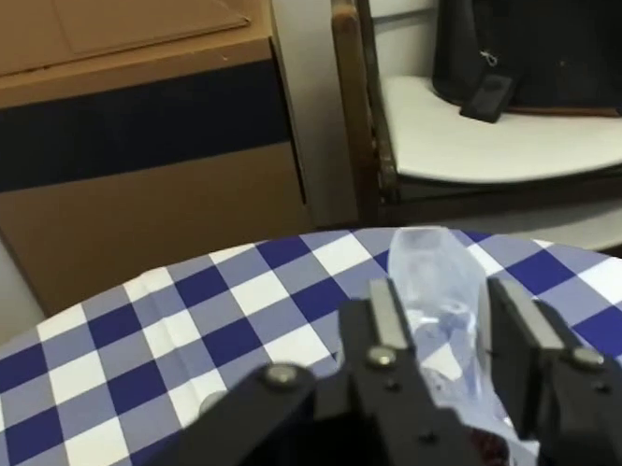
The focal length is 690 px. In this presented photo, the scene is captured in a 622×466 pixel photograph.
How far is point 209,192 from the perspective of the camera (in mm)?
1253

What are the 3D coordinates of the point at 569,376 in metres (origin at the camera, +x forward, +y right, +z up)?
(0.124, 0.047, -0.026)

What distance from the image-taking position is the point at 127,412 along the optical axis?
0.57m

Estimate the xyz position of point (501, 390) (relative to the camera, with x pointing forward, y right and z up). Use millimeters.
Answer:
(158, 44, -37)

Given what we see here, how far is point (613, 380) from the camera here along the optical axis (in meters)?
0.12

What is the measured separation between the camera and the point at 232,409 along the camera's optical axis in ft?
0.36

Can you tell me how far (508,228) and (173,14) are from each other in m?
0.65

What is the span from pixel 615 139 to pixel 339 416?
1.13m

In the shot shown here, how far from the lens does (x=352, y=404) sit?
12.0 centimetres

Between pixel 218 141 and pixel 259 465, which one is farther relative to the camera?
pixel 218 141

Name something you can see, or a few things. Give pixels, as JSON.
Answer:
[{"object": "jug", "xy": [434, 271]}]

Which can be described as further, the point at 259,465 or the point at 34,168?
the point at 34,168

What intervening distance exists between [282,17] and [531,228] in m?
0.64

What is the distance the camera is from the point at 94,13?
1.09 metres

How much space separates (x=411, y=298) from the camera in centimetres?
17.6

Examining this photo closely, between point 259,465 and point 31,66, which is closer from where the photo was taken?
point 259,465

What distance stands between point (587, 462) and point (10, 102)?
1175 millimetres

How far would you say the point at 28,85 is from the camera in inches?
43.76
